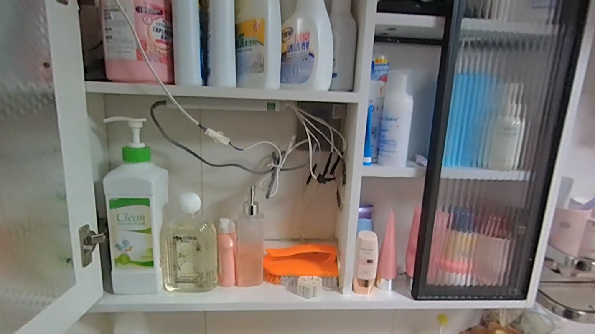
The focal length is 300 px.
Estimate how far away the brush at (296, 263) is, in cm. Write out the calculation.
Edges: (262, 266), (338, 266)
Physical span across the view ≈ 13.6 cm
Span in the image = 338 - 262 = 76 px
Distance from the camera = focal length × physical span / span in the image = 300 × 13.6 / 76 = 53.7 cm
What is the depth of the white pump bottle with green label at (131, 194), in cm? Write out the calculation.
Edges: (135, 117), (135, 294)
Physical span across the view ≈ 29.0 cm
Span in the image = 294 - 117 = 177 px
Distance from the camera = focal length × physical span / span in the image = 300 × 29.0 / 177 = 49.2 cm
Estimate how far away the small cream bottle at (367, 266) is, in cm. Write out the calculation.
Edges: (368, 230), (363, 294)
Physical span across the view ≈ 11.1 cm
Span in the image = √((368 - 363)² + (294 - 230)²) = 64 px
Distance from the camera = focal length × physical span / span in the image = 300 × 11.1 / 64 = 52.0 cm
